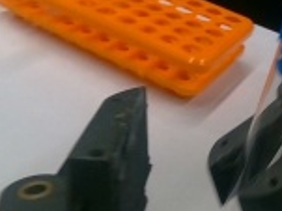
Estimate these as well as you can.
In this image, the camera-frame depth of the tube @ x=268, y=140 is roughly thirteen centimetres.
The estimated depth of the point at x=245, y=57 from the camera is forty-five centimetres.
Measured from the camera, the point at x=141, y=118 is nine centimetres away.
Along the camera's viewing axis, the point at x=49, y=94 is thirty-five centimetres out.
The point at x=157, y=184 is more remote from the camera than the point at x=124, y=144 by twenty centimetres.
